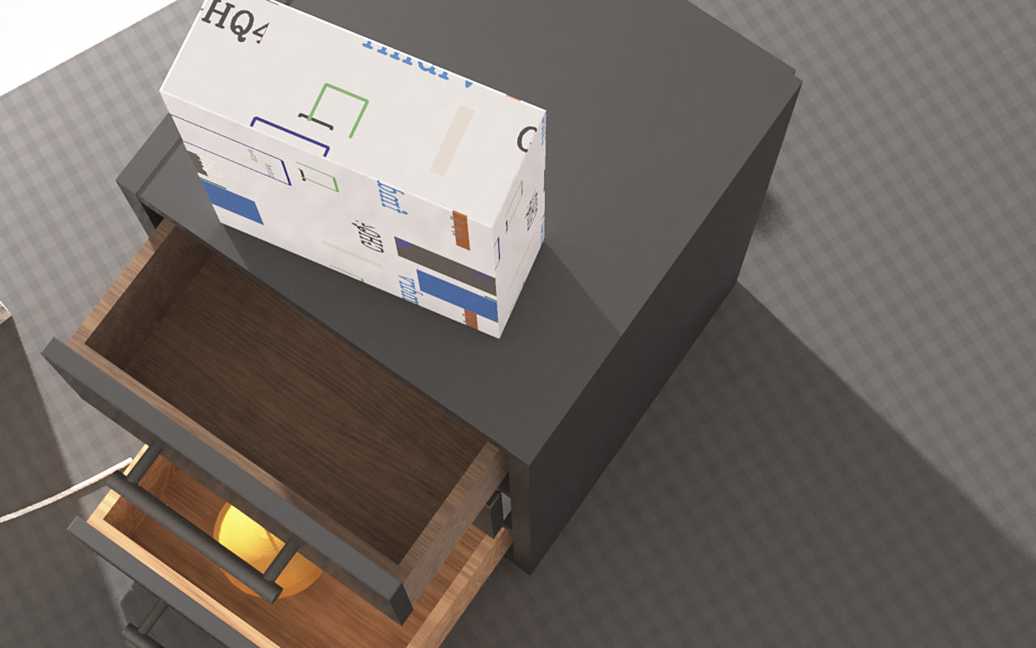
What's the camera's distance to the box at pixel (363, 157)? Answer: roughly 0.98m
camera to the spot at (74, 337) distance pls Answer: roughly 1.21m
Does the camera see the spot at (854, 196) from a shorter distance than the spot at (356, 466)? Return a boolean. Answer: false
